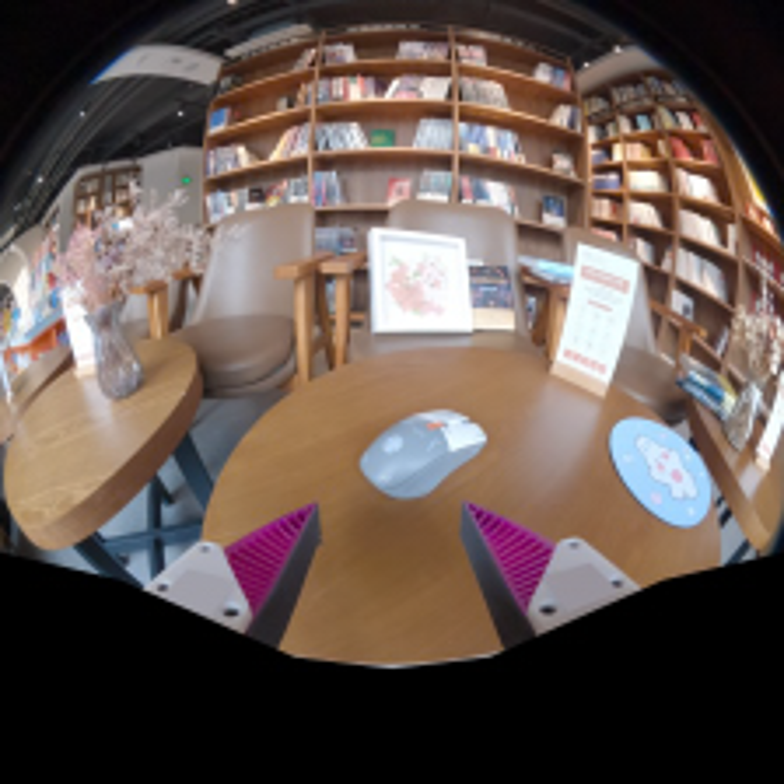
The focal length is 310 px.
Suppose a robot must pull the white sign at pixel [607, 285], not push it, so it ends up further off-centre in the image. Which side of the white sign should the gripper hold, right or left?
right

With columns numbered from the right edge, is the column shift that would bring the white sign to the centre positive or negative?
positive

